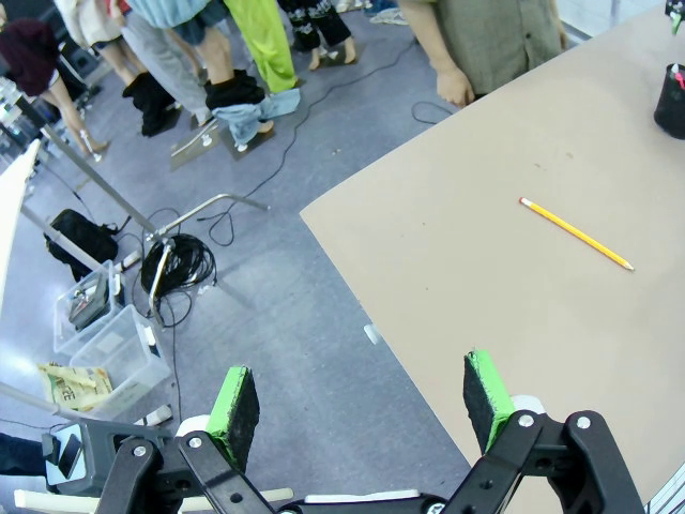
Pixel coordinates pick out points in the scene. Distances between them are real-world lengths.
What is the distance between the point at (233, 139) and the point at (253, 31), measured point to point?
=> approx 0.68 m
What distance separates the point at (256, 483) from the camera?
=> It's roughly 1.25 m from the lens.
How far away from the viewer does the point at (277, 464) sit?
=> Maybe 1.26 m.
Can you measure the point at (238, 118) to the point at (360, 375)?
=> Best guess: 1.48 m.
Please report the distance between the lens and the point at (313, 428).
=> Its depth is about 1.30 m.
Distance from camera to the point at (233, 139) minus distance to the point at (360, 375): what is it?
=> The point at (233, 139) is 0.92 m farther back.
Work out how far the point at (253, 31) is from the camera's viewpoint.
=> About 1.89 m.
